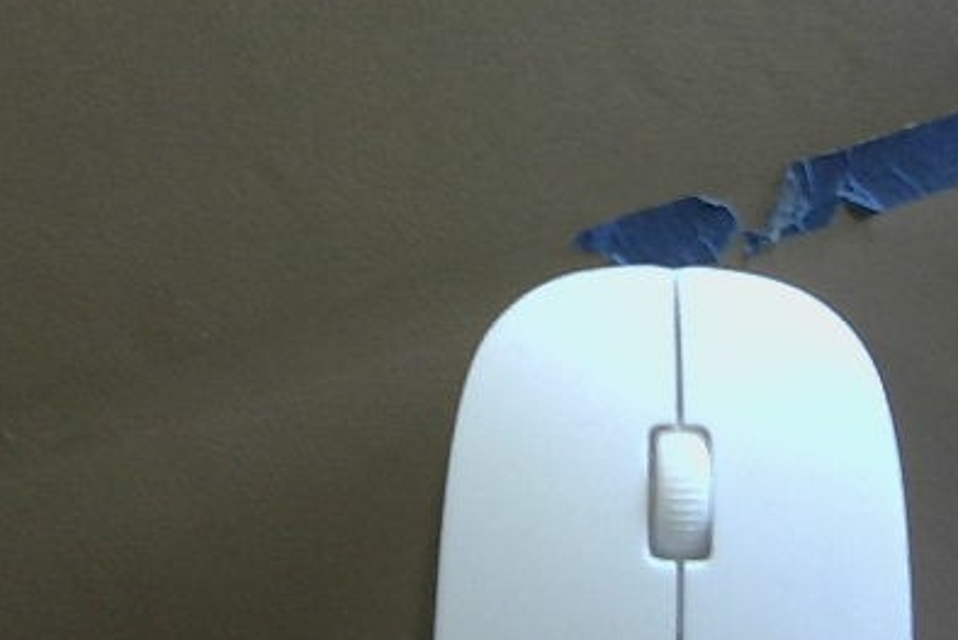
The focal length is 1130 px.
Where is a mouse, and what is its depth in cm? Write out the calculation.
Position in the image: (674, 573)
Edges: (443, 517), (905, 517)
Size in the image = 905 - 443 = 462 px
Actual size: about 5.6 cm
Distance = focal length * actual size / size in the image = 1130 * 5.6 / 462 = 13.7 cm
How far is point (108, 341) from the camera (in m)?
0.15
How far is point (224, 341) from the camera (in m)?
0.15
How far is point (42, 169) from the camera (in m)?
0.15
